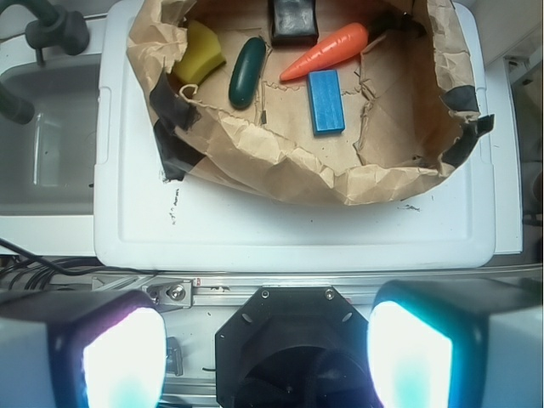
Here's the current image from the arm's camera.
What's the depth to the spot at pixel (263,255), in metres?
0.282 meters
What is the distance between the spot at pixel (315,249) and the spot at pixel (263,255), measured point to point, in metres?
0.052 meters
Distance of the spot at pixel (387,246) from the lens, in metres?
0.281 meters
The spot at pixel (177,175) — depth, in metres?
0.282 meters
